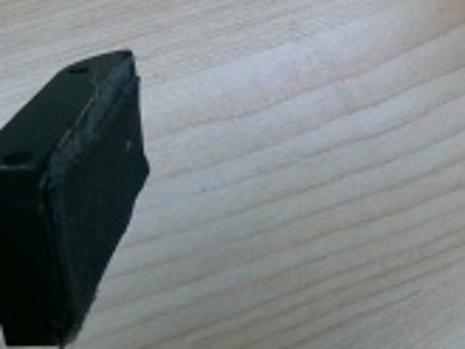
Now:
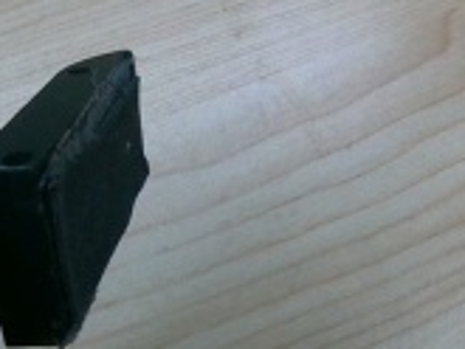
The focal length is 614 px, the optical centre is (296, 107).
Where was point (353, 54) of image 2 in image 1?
[382, 21]
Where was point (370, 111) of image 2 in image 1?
[397, 73]
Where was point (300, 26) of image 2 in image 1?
out of view
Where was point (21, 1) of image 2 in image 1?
out of view
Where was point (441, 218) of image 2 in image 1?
[463, 173]
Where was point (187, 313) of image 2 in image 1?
[223, 249]
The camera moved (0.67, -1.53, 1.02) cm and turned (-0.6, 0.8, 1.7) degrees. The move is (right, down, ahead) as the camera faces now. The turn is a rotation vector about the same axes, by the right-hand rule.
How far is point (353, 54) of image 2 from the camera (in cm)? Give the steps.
Same point in image 1: (382, 21)
Lens distortion: small
Corrected for the turn = (382, 21) rotated by (0.6, -0.8, -1.7) degrees = (371, 12)
Parallax in y = 12 - 54 = -42 px
Pixels from centre = 12 - 107 = -95 px
Depth = (focal length · move down - pixels from centre · move ahead) / parallax = (614 · (-1.53) - (-95) · 1.02) / (-42) = (-939.42 - (-96.9)) / (-42) = -842.52 / (-42) = 20.1 cm
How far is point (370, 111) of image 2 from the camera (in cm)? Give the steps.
Same point in image 1: (397, 73)
Lens distortion: small
Corrected for the turn = (397, 73) rotated by (0.6, -0.8, -1.7) degrees = (387, 64)
Parallax in y = 64 - 111 = -47 px
Pixels from centre = 64 - 107 = -43 px
Depth = (focal length · move down - pixels from centre · move ahead) / parallax = (614 · (-1.53) - (-43) · 1.02) / (-47) = (-939.42 - (-43.86)) / (-47) = -895.56 / (-47) = 19.1 cm
